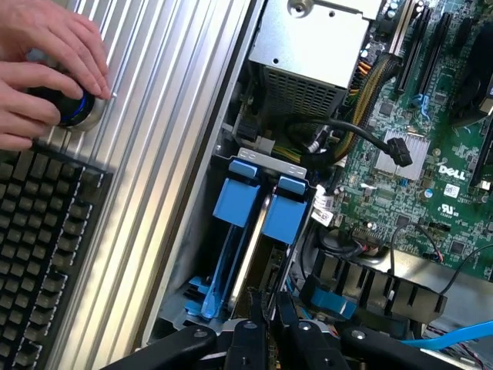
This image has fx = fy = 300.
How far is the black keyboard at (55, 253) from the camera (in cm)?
35.6
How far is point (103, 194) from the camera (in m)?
0.356
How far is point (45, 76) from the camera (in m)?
0.293
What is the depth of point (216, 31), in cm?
36.5
